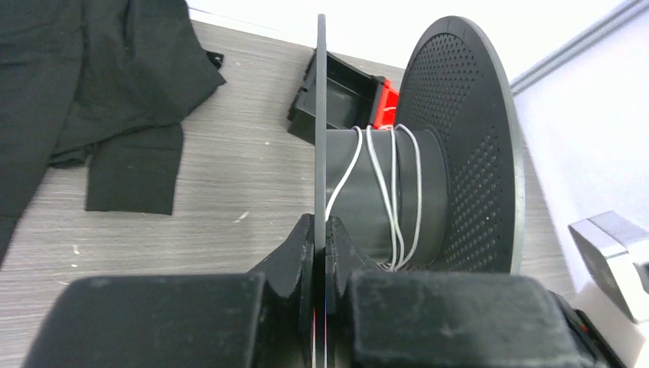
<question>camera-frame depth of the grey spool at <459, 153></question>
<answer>About 15.3 cm.</answer>
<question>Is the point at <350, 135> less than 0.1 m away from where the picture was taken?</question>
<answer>Nope.</answer>
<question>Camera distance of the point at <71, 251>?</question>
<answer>Depth: 36.1 cm.</answer>
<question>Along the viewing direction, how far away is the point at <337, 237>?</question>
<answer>The camera is 11.7 cm from the point at <337, 237>.</answer>
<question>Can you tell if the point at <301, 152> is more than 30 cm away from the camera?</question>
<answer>Yep.</answer>
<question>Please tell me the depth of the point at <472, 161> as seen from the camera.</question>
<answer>I'd estimate 14.3 cm.</answer>
